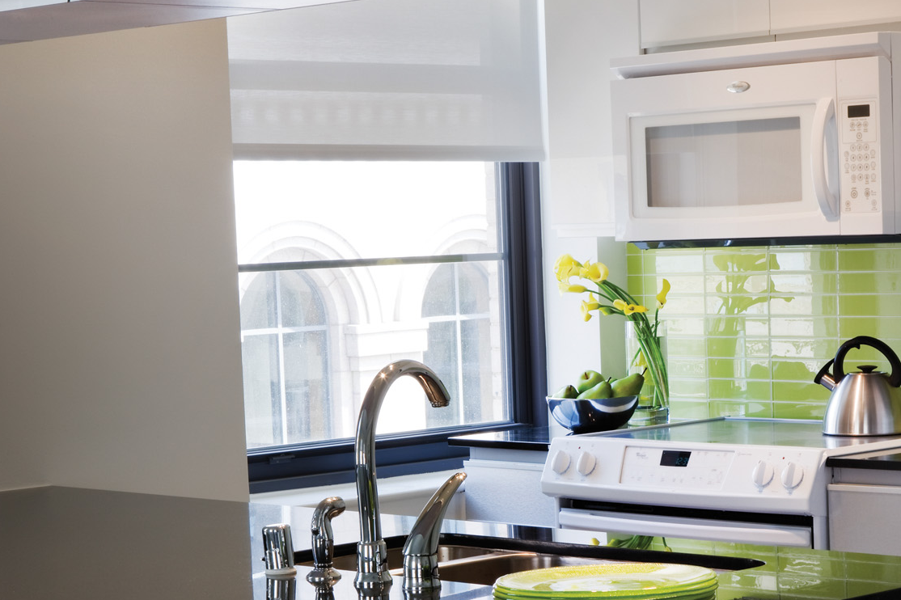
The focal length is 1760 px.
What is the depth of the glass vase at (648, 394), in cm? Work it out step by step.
Opposite edges: (633, 328), (634, 425)
Actual span ≈ 28.5 cm
Apparent span = √((634 − 633)² + (425 − 328)²) = 97 px
Distance = focal length × actual span ÷ apparent span = 1760 × 28.5 ÷ 97 = 517.1 cm
